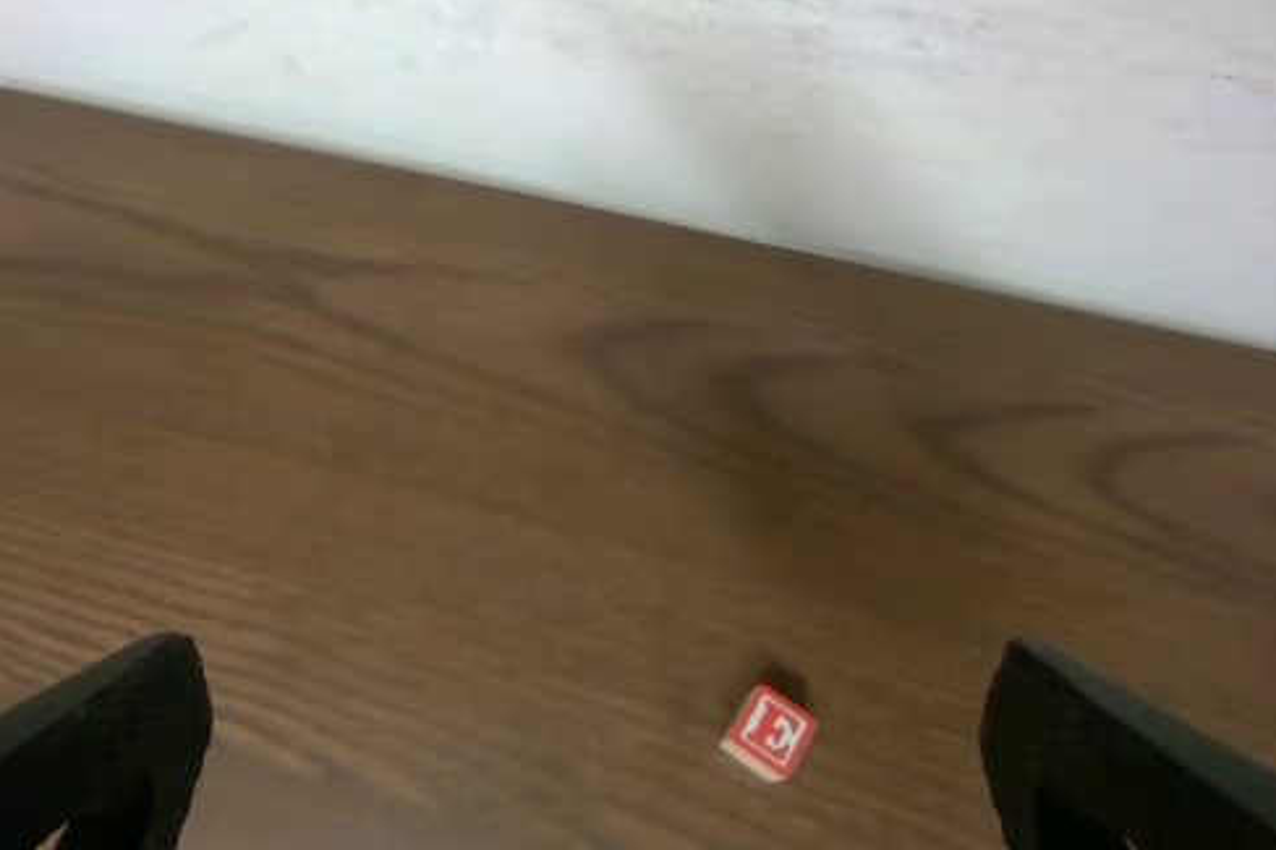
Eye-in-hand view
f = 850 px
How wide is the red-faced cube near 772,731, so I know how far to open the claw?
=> 1.3 inches wide.
